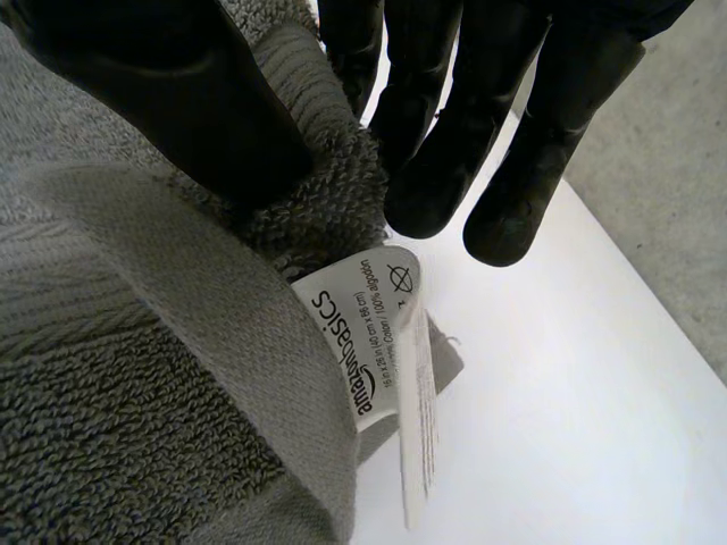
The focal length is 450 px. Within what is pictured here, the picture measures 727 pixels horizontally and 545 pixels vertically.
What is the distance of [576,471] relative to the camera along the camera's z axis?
315 millimetres

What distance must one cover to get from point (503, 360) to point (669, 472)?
0.606 feet

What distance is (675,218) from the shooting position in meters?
0.464

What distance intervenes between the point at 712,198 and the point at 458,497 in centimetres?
40.0

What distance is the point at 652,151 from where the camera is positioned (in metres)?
0.460

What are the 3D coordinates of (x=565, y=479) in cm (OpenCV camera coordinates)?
(14.2, 14.6, 30.7)

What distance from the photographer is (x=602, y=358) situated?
386 millimetres

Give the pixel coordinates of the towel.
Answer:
(138, 376)

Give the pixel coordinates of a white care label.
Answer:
(381, 342)

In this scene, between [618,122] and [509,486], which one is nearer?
[509,486]

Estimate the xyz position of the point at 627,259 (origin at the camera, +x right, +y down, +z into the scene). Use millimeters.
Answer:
(302, -10, 500)

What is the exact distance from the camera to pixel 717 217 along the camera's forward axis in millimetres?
441

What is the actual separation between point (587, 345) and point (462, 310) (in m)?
0.140

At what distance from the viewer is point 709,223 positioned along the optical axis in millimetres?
447

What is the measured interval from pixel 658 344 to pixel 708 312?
0.080 metres

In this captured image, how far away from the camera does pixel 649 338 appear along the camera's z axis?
0.438 m

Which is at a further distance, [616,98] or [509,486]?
[616,98]

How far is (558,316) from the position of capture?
14.97 inches

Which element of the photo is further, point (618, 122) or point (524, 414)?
point (618, 122)
